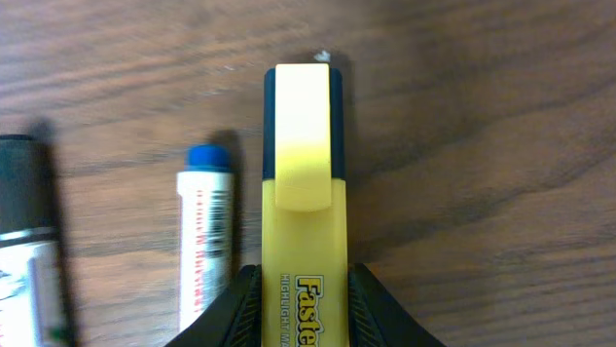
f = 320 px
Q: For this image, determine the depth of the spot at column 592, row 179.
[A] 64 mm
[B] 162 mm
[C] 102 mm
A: [C] 102 mm
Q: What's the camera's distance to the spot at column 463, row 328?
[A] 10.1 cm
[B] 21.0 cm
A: [A] 10.1 cm
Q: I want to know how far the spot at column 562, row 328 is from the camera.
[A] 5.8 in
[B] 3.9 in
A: [B] 3.9 in
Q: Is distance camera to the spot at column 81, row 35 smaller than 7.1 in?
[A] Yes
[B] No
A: [A] Yes
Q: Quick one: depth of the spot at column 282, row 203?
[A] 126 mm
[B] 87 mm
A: [B] 87 mm
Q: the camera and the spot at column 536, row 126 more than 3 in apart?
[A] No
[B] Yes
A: [B] Yes
